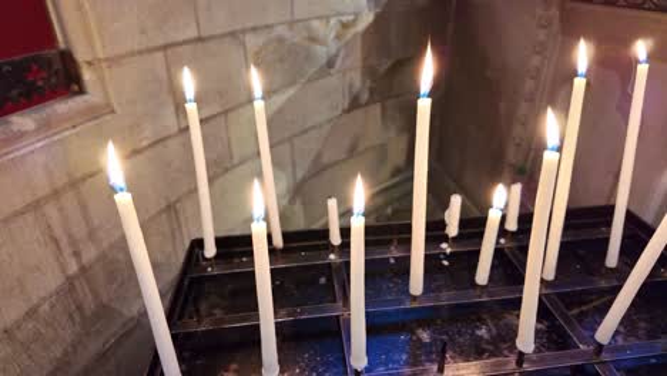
Euclidean distance the short candle at <490, 235> to the white candle at <421, 174> (millimeters): 110
true distance pixel <94, 232> to the candle flame at <426, 73> (millimeters): 403
camera-nearest of the candle flame at <426, 73> and the short candle at <490, 235>: candle flame
dist pixel <124, 98> to pixel <2, 121> (millimeters): 132
lens-to-pixel <2, 121> distance (millimeters): 482
camera depth of the white candle at <421, 174> (millimeters): 456
sensor-to-pixel <124, 98> distance (millimeters): 584
